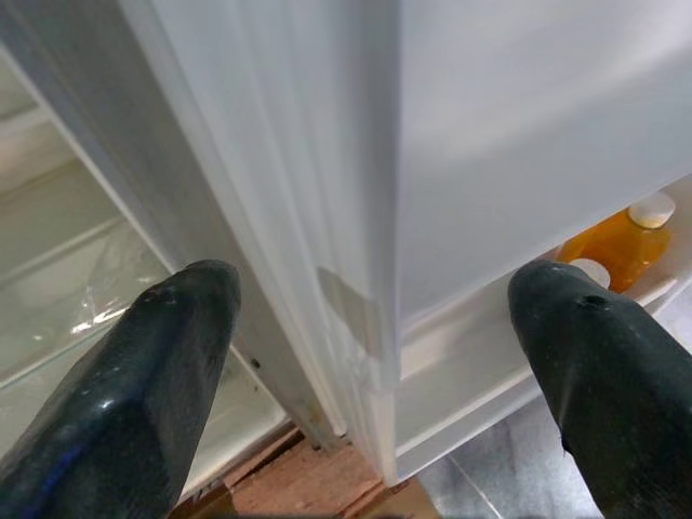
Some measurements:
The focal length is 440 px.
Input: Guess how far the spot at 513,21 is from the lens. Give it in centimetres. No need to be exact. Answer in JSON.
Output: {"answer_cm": 19}
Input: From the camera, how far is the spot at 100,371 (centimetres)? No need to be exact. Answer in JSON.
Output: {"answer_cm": 6}
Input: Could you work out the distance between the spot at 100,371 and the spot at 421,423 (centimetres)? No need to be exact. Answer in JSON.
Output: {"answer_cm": 39}
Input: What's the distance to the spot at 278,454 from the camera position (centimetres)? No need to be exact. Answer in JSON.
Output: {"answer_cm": 59}
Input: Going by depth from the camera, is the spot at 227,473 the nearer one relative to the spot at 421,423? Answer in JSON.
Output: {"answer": false}
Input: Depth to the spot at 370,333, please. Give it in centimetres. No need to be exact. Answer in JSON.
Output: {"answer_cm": 20}
